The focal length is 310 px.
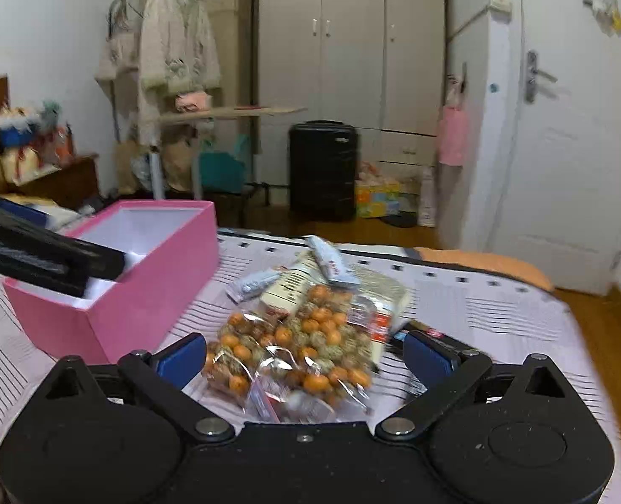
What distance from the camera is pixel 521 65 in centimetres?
82.9

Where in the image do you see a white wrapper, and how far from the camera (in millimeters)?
[329,261], 361 millimeters

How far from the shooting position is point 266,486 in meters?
0.040

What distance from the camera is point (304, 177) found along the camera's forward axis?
1580mm

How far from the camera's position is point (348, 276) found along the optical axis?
346 millimetres

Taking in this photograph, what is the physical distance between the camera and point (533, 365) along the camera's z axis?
0.073 m

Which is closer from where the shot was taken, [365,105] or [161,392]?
[161,392]

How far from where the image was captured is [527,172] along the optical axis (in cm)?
101.2

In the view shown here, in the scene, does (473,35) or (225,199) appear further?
(225,199)

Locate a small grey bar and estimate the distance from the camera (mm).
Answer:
(253, 284), 405 mm

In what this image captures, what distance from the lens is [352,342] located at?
0.874 ft

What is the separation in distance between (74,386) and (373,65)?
5.825 ft

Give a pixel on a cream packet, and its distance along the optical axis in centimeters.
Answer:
(287, 290), 34.8 centimeters

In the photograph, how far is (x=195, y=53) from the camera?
1355 mm

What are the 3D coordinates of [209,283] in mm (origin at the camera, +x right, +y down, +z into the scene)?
(-149, 46, 446)

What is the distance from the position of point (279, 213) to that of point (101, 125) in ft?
4.108

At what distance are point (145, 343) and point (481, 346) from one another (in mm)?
385

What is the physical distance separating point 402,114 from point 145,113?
1335 millimetres

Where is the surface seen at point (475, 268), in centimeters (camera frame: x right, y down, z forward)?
(27.8, 2.5, 48.0)

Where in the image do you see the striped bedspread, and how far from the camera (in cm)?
(455, 309), 38.4 cm

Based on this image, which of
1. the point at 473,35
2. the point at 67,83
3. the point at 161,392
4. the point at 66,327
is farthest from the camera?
the point at 67,83
